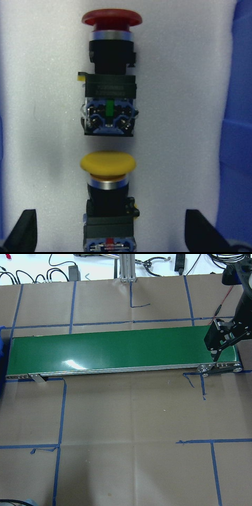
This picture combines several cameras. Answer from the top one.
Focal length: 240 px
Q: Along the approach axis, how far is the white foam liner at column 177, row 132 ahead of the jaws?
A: 3.3 cm from the fingertips.
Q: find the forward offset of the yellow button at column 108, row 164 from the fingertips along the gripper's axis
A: Around 0.7 cm forward.
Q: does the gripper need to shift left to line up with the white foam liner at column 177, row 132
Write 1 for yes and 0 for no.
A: 0
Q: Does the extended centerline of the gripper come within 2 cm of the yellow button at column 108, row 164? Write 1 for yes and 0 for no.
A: 0
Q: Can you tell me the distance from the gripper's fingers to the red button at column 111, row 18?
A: Something like 12.3 cm.
